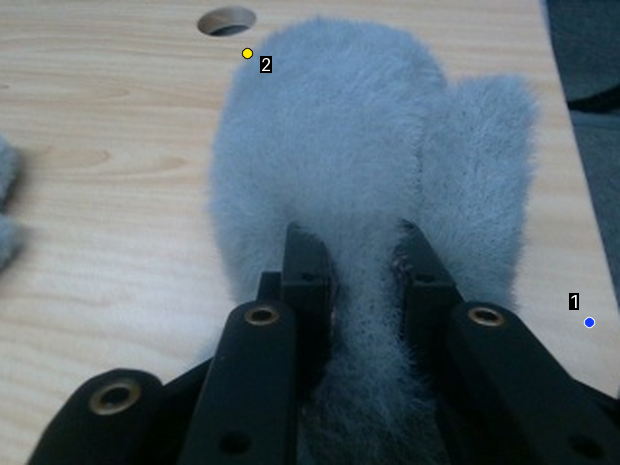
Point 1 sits 18 cm from the camera.
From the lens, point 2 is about 32 cm away.
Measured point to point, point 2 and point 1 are 28 cm apart.
